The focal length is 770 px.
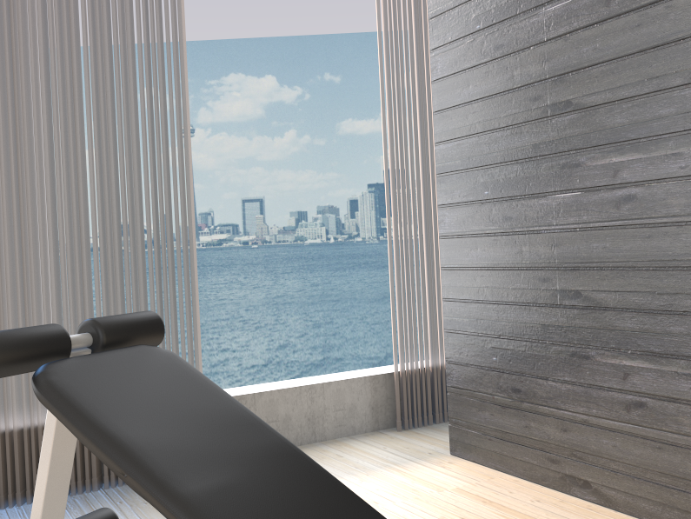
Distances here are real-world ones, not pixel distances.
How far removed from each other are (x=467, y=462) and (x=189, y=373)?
5.85 ft

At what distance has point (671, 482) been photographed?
7.32ft

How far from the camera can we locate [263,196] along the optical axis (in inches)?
1272

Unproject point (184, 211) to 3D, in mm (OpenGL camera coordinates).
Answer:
(-645, 192, -3092)

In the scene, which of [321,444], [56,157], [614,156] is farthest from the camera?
[321,444]

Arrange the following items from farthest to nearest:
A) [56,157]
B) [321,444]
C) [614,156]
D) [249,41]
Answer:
[249,41] > [321,444] > [56,157] > [614,156]

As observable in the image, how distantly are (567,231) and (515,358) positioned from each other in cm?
52

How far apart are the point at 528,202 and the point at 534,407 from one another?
72 centimetres

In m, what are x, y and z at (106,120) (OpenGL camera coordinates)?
(-0.92, 0.54, -2.96)

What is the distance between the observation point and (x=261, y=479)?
131 cm

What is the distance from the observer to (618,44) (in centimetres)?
231

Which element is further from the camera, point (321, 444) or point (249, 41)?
point (249, 41)

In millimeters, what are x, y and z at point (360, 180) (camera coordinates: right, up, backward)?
(621, 3322, -32293)

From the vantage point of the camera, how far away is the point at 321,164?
32271mm

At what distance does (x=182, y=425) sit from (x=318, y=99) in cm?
3167

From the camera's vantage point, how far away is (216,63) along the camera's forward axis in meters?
32.2

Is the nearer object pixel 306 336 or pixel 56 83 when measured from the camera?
pixel 56 83

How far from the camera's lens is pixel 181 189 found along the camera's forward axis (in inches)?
121

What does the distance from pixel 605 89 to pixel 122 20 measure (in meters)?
1.82

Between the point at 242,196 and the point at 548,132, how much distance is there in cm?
3022

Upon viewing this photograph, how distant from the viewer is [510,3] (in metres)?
2.70

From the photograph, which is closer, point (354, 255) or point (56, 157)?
point (56, 157)

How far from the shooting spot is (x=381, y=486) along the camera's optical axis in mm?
2781
